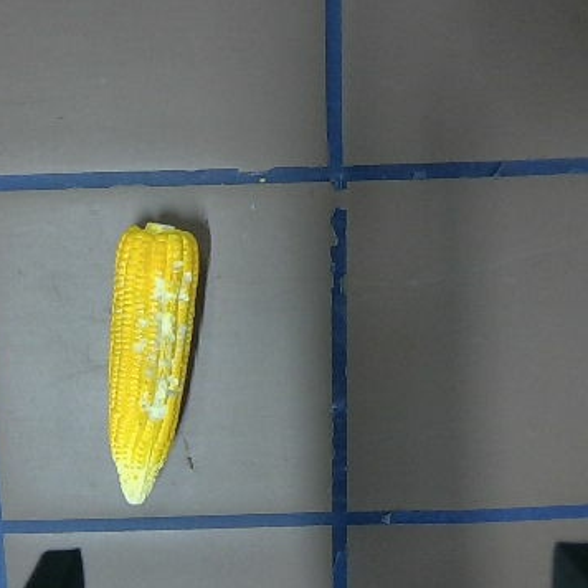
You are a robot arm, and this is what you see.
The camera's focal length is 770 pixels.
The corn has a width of 5 cm.
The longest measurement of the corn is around 18 cm.
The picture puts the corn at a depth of 46 cm.
